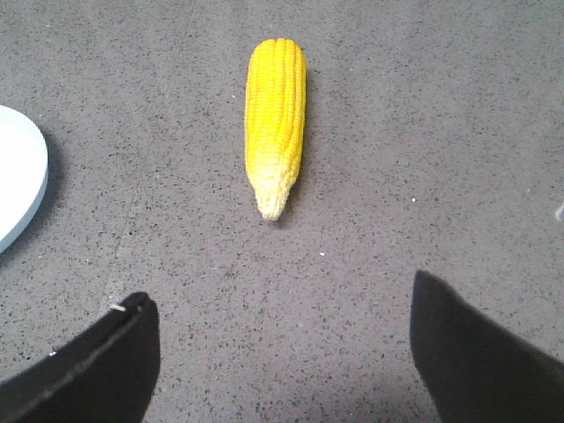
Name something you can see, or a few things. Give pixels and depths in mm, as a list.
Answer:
- corn [276,120]: 330 mm

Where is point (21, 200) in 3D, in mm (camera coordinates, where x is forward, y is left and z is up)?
(335, 197, 1)

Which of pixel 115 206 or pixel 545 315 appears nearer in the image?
pixel 545 315

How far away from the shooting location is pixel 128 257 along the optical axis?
1.029 ft

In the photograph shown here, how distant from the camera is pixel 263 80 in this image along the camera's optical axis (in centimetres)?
35.8

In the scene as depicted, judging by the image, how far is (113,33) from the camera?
0.473 m

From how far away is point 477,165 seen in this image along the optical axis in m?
0.358

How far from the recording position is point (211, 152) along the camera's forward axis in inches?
14.62

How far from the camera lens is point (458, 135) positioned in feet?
1.242

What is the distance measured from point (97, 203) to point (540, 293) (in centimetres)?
32.7

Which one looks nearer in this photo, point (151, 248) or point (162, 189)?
point (151, 248)

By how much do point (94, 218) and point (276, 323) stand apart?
0.162 metres

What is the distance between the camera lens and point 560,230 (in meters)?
0.321

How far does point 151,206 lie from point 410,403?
0.741 ft

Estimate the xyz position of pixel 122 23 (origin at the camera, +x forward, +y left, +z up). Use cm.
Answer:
(48.4, 17.4, 19.7)

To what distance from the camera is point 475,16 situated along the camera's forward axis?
1.581 ft

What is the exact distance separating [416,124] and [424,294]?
30.5 centimetres

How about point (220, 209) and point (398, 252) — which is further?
point (220, 209)
